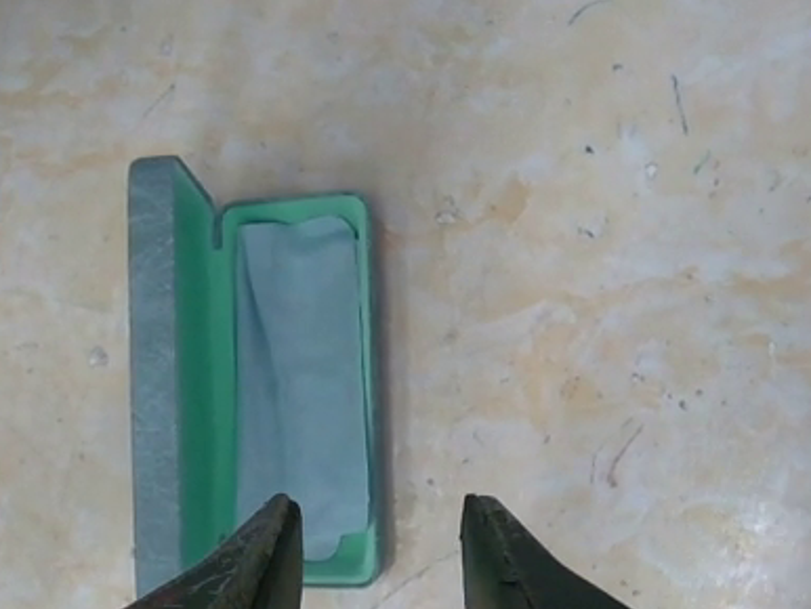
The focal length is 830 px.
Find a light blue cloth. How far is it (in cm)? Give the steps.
Location: (301, 349)
Opposite edges: (303, 221), (303, 523)
Apparent size = 523 - 221 = 302 px
Physical size ≈ 12.8 cm
Depth = focal length * physical size / apparent size = 830 * 12.8 / 302 = 35.2 cm
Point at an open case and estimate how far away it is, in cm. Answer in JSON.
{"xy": [257, 381], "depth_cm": 34.5}
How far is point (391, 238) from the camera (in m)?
0.349
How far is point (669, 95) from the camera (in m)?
0.327
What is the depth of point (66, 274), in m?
0.380
